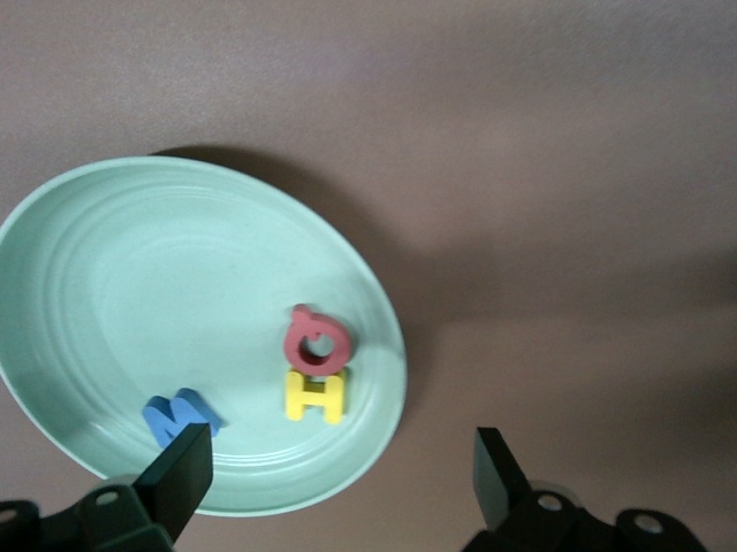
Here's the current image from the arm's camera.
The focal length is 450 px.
**Operator question: is the mint green plate at (173, 288) to the gripper's left in this view? (Y/N)**
Y

**Teleop check — nudging the hand 0.03 metres forward, would it still be short of the mint green plate at (173, 288)? (Y/N)**
Y

**How far to go forward till I'm level with the red letter at (313, 339), in metres? Leave out the unit.**
0.054

**Guess how far the blue letter at (179, 415) is from the lens. Report lengths in metres. Leave out the unit.**
0.242

